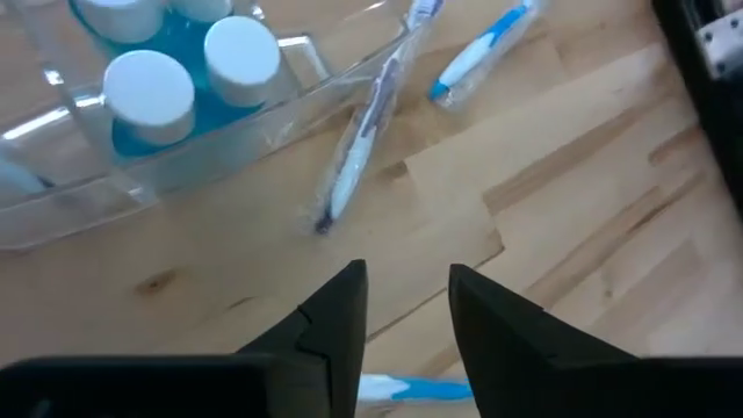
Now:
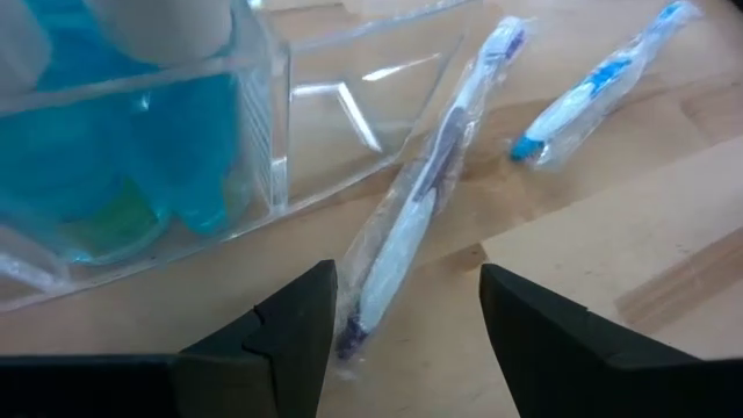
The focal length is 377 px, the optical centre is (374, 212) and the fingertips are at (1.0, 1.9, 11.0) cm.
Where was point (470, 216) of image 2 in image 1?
[397, 142]
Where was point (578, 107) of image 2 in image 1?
[479, 55]
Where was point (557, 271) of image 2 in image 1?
[451, 175]
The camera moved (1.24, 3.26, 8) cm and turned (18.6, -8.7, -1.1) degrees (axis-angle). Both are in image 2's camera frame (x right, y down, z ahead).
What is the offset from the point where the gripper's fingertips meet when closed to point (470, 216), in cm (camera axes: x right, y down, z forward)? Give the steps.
Same point in image 1: (397, 142)
Lens distortion: small
Corrected for the turn = (397, 142) rotated by (-18.6, 8.7, 1.1) degrees = (456, 267)
Parallax in y = 267 - 216 = 51 px
Pixels from centre = 267 - 212 = 55 px
Depth = (focal length × move down - pixels from centre × move ahead) / parallax = (377 × 3.26 - 55 × 8) / 51 = (1229.02 - 440) / 51 = 789.02 / 51 = 15.5 cm
Right of the camera = (x - centre x) × depth / focal length = (470 - 374) × 15.5 / 377 = 3.9 cm
Down from the camera = (y - centre y) × depth / focal length = (216 - 212) × 15.5 / 377 = 0.2 cm
From the fingertips = (right, down, depth) - fingertips = (3.9, 0.2, 15.5) - (1.0, 1.9, 11.0) = (2.9, -1.7, 4.5) cm
Would the fingertips close on that exact spot? no
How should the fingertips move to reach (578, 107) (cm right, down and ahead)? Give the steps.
Same point in image 1: (479, 55)
Lens distortion: small
Corrected for the turn = (479, 55) rotated by (-18.6, 8.7, 1.1) degrees = (535, 184)
Parallax in y = 184 - 107 = 77 px
Pixels from centre = 184 - 212 = -28 px
Depth = (focal length × move down - pixels from centre × move ahead) / parallax = (377 × 3.26 - (-28) × 8) / 77 = (1229.02 - (-224)) / 77 = 1453.02 / 77 = 18.9 cm
Right of the camera = (x - centre x) × depth / focal length = (578 - 374) × 18.9 / 377 = 10.2 cm
Down from the camera = (y - centre y) × depth / focal length = (107 - 212) × 18.9 / 377 = -5.3 cm
From the fingertips = (right, down, depth) - fingertips = (10.2, -5.3, 18.9) - (1.0, 1.9, 11.0) = (9.2, -7.2, 7.9) cm
Would the fingertips close on that exact spot? no
